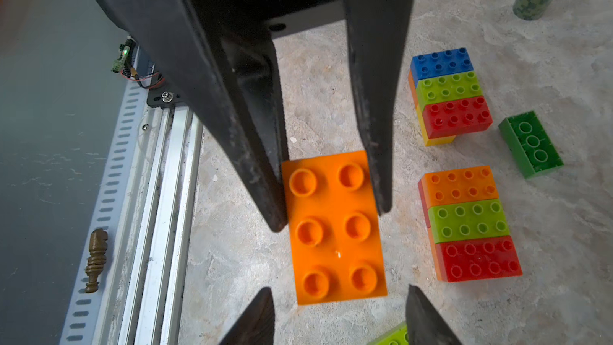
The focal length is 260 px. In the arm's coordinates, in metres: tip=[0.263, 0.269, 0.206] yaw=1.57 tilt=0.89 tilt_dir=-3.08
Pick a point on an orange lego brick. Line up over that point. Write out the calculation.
Orange lego brick: pixel (329, 194)
Spot straight below the gripper: (336, 298)
Gap right in the image ≈ -0.001 m
Gap up in the image ≈ 0.032 m
Image right, in the arm's axes = (cos(yaw), sin(yaw)) = (cos(1.57), sin(1.57)) = (0.001, 1.000)
Image up, in the arm's axes = (-sin(yaw), cos(yaw)) = (-1.000, 0.001)
Move = gap right × image right + gap up × image up = -0.001 × (0.001, 1.000) + 0.032 × (-1.000, 0.001) = (-0.032, -0.001) m
Target = tip + move = (0.263, 0.269) + (-0.032, -0.001) = (0.231, 0.268) m
Length of the move = √((-0.032)² + (-0.001)²) = 0.032 m
Lined up to begin with (within 0.02 m)? 0.032 ≥ 0.02, so no
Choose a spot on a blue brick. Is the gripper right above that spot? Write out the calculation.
Blue brick: pixel (438, 64)
Spot straight below the gripper: (336, 298)
Gap right in the image ≈ 0.111 m
Gap up in the image ≈ 0.220 m
Image right, in the arm's axes = (cos(yaw), sin(yaw)) = (cos(1.57), sin(1.57)) = (0.001, 1.000)
Image up, in the arm's axes = (-sin(yaw), cos(yaw)) = (-1.000, 0.001)
Move = gap right × image right + gap up × image up = 0.111 × (0.001, 1.000) + 0.220 × (-1.000, 0.001) = (-0.220, 0.111) m
Target = tip + move = (0.263, 0.269) + (-0.220, 0.111) = (0.043, 0.380) m
Length of the move = √((-0.220)² + 0.111²) = 0.246 m
Lined up (within 0.02 m)? 0.246 ≥ 0.02, so no
